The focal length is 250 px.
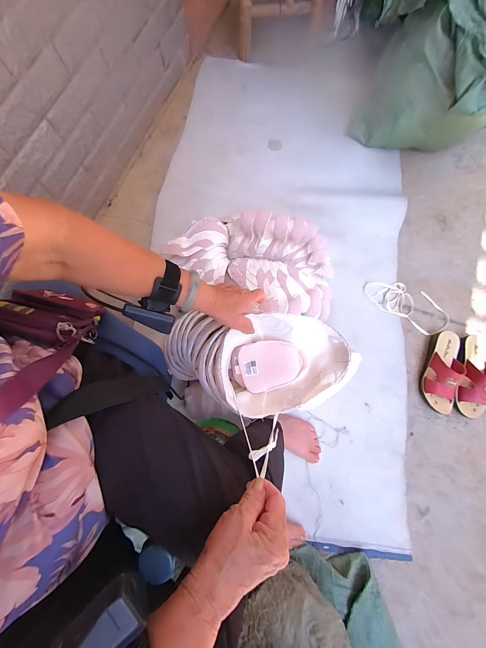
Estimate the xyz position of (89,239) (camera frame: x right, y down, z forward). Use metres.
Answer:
(-0.163, -0.089, 0.264)

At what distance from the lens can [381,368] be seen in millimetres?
712

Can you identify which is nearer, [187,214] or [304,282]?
[304,282]

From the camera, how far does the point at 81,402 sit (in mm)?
253

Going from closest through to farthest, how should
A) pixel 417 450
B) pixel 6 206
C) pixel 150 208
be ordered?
pixel 6 206
pixel 417 450
pixel 150 208

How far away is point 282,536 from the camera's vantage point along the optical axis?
223 mm

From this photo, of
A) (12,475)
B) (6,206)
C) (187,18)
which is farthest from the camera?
(187,18)

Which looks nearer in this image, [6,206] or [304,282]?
[6,206]

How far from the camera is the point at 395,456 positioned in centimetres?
65.7

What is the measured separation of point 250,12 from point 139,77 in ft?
1.542

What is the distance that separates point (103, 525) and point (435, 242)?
3.528ft

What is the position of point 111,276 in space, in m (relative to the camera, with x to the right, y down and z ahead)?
(-0.153, -0.056, 0.290)

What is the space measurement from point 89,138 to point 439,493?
131.2 centimetres

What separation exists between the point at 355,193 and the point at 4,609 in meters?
1.063

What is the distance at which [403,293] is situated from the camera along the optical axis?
0.755 m

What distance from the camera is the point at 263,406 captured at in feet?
1.279

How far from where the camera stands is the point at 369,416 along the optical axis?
678 millimetres

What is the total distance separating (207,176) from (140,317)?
2.252 feet

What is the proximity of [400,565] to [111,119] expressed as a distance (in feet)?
4.618

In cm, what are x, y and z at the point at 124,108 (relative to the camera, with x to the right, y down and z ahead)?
(-34.8, -63.1, 72.7)

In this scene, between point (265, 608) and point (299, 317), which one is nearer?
point (299, 317)

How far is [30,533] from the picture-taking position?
0.699 ft

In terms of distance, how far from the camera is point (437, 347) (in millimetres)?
708
